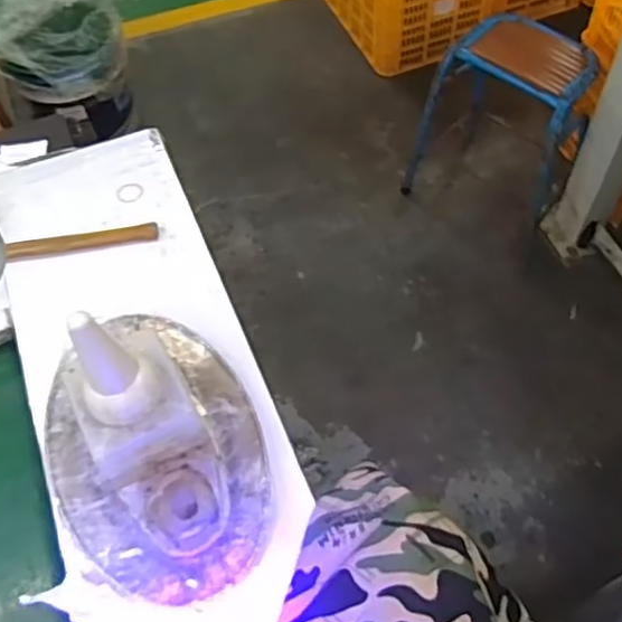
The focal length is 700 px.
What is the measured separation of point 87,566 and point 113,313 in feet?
0.91

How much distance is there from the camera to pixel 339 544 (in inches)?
27.05

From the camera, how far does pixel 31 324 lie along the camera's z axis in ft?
2.87

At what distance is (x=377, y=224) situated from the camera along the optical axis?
6.252 ft

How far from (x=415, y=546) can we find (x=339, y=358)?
3.447ft

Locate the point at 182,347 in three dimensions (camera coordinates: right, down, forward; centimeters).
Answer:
(-14.5, 3.9, 84.1)

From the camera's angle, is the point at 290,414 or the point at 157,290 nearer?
the point at 157,290

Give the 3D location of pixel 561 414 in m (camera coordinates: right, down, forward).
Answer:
(0.574, 0.234, 1.569)

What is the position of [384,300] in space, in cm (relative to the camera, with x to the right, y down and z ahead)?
(18.8, -3.1, 173.6)

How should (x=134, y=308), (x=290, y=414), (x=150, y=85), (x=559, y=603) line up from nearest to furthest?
(x=134, y=308)
(x=559, y=603)
(x=290, y=414)
(x=150, y=85)

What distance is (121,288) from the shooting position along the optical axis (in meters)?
0.88

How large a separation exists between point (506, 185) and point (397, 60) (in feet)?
1.78

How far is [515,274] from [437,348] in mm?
329

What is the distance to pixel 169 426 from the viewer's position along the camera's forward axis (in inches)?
27.35

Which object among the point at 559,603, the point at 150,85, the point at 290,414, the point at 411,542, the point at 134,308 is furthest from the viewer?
the point at 150,85

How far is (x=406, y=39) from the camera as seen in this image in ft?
6.54

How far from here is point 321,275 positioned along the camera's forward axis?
5.864ft

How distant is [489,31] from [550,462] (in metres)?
1.00

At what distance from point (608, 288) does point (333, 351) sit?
0.69 metres

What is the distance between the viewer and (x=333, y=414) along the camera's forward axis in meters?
1.63

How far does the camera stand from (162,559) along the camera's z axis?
0.72m

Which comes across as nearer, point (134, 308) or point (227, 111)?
point (134, 308)

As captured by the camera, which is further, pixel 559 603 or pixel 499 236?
pixel 499 236
